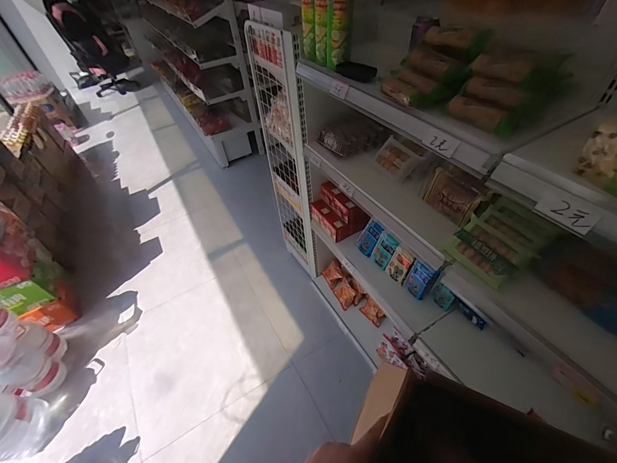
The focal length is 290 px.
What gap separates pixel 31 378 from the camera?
53.97 inches

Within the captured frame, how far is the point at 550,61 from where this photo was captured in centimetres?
50.8

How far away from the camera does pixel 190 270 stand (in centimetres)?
200.5

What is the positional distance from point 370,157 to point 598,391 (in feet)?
2.692

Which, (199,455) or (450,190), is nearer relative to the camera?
(450,190)

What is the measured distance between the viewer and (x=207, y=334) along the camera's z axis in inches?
67.65

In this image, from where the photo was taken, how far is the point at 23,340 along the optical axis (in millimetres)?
1376

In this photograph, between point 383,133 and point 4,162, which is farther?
point 4,162

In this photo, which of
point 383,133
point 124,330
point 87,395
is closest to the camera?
point 383,133

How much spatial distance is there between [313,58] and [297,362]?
4.774ft

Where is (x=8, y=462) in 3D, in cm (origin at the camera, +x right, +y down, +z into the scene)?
(-136.2, 104.8, 129.8)

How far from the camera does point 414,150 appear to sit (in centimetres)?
94.7

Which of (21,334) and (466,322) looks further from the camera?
(21,334)

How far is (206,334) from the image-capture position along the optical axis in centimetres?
171.8

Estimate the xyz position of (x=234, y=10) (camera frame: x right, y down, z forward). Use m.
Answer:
(-0.604, -1.797, 2.325)

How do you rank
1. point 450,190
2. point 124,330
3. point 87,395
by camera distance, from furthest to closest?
point 124,330
point 87,395
point 450,190

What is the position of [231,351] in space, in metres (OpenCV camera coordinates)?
(-0.449, 0.698, 1.664)

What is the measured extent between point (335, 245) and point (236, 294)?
34.50 inches

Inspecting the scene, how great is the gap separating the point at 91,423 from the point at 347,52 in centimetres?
202.0

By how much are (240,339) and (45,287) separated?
1117 mm

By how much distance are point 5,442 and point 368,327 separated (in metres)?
1.675

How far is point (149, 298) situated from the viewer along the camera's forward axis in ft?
6.167

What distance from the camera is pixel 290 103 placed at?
109.8 centimetres
